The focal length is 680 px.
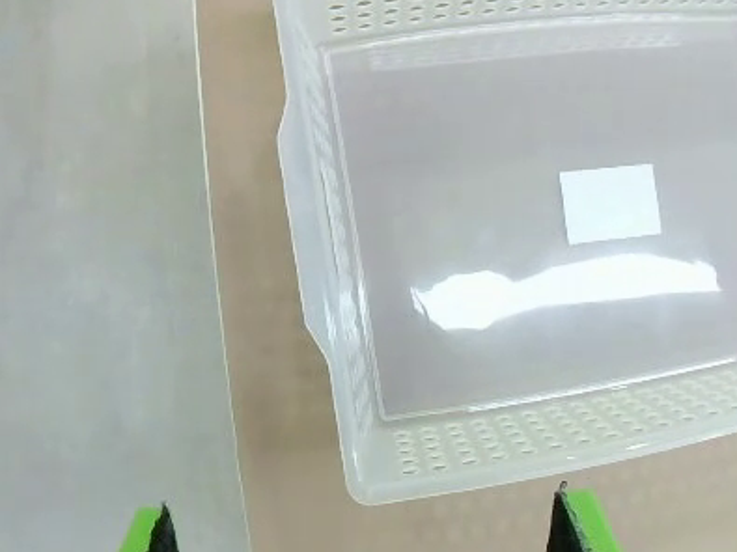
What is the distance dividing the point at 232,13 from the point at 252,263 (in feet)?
0.41

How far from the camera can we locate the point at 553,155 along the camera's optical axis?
0.31m

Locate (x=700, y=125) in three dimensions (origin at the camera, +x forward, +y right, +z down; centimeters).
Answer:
(31.4, 17.1, -7.9)

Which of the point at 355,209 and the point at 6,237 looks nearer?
the point at 355,209

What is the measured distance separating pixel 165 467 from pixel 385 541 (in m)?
0.95

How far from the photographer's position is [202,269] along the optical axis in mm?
1160

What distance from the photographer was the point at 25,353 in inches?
45.71

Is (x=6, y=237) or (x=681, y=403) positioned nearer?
(x=681, y=403)

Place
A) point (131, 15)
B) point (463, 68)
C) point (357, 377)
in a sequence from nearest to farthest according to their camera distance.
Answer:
point (357, 377)
point (463, 68)
point (131, 15)

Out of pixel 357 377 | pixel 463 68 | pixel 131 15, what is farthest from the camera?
pixel 131 15

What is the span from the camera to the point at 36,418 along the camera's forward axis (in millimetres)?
1162

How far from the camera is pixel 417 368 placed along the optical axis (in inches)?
12.37

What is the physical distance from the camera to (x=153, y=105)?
3.794ft

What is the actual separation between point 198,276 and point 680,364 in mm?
960

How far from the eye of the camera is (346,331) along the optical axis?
0.860 feet

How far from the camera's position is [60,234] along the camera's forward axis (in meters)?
1.16

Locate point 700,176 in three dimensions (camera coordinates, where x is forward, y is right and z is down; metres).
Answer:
(0.315, 0.169, -0.052)

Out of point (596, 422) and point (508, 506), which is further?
point (508, 506)

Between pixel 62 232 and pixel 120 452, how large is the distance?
42.2 cm

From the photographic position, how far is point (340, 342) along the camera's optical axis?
249mm

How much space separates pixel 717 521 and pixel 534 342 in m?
0.15

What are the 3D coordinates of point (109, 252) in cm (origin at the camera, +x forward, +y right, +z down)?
(116.0, -46.7, -4.5)
